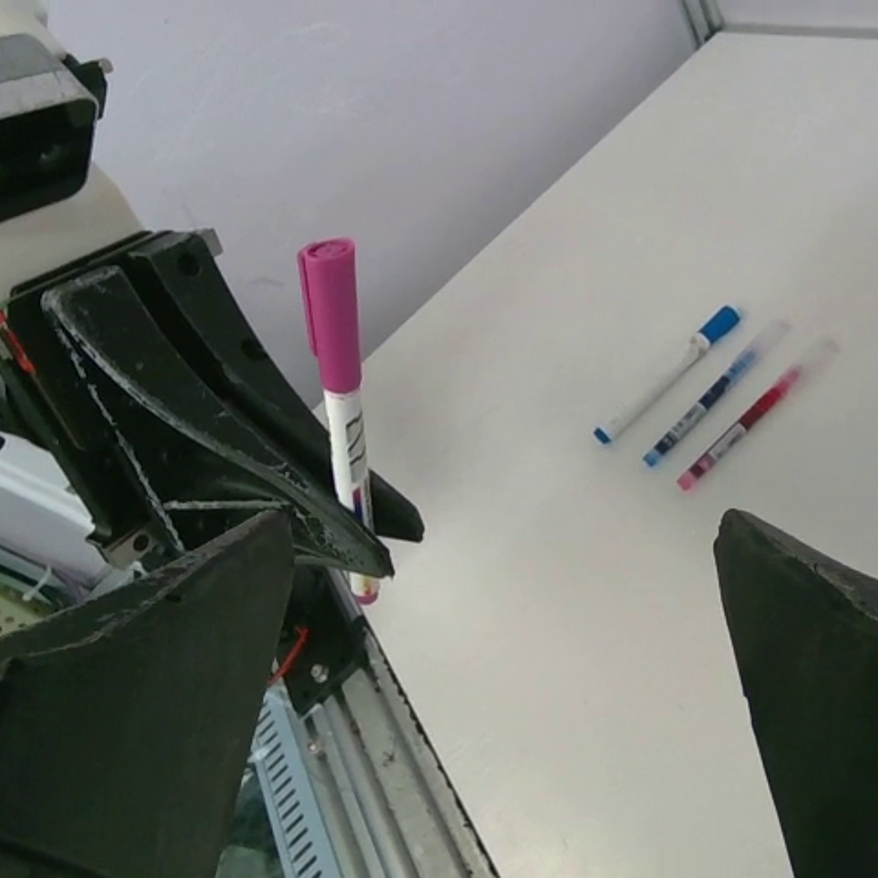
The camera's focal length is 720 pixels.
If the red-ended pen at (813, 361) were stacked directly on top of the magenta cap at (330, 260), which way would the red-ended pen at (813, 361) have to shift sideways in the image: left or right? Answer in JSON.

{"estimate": "left"}

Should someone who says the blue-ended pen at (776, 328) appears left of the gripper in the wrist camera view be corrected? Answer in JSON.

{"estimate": "yes"}

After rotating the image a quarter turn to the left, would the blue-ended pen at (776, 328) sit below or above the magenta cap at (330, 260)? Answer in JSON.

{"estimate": "above"}

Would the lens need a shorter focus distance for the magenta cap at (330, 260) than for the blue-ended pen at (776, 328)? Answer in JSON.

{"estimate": "yes"}

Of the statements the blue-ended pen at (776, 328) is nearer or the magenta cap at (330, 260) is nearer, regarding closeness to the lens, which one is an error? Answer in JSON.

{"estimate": "the blue-ended pen is nearer"}

